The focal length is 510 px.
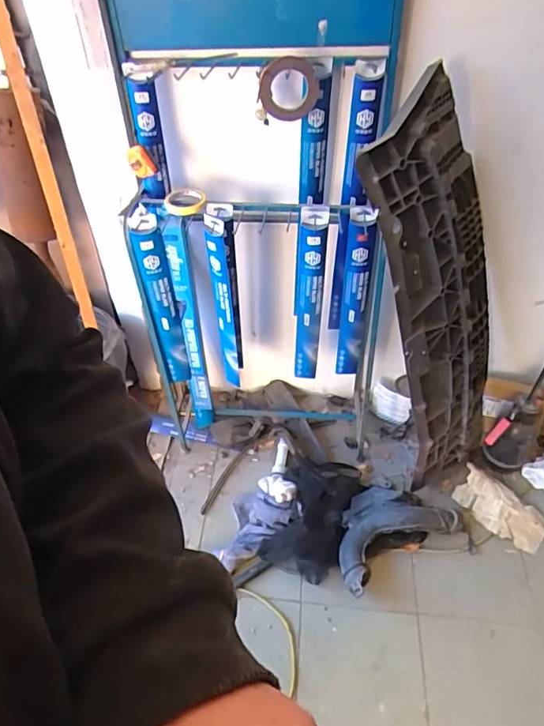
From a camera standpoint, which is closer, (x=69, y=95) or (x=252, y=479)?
(x=69, y=95)

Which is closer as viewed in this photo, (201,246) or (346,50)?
(346,50)

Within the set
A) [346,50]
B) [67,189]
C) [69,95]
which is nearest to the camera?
[346,50]

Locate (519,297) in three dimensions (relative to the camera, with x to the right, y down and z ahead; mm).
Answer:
(694, -185, 1442)

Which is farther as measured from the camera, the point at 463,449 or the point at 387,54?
the point at 463,449

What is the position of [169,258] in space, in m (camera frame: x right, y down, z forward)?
(-0.242, -0.246, 1.184)

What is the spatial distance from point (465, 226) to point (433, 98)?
31.1 centimetres

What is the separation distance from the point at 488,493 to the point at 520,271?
0.65 meters

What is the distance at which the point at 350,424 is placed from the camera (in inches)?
67.82

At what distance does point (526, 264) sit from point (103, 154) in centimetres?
115.8

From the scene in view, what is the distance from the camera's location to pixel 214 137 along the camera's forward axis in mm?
1203

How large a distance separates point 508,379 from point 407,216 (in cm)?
79.9

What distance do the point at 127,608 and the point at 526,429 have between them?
58.10 inches

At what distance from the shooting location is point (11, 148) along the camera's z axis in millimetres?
1235

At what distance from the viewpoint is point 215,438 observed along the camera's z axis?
5.363 feet

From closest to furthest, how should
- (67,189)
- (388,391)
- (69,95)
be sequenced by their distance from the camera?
(69,95), (67,189), (388,391)

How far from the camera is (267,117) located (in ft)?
3.49

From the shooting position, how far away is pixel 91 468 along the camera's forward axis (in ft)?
0.96

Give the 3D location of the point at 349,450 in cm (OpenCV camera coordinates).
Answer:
(25.1, 28.4, 168.0)

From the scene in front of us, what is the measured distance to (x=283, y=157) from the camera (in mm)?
1148

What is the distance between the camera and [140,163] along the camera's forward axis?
108.5cm

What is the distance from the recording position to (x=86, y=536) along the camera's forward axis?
26.9 centimetres

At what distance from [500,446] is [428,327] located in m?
0.57
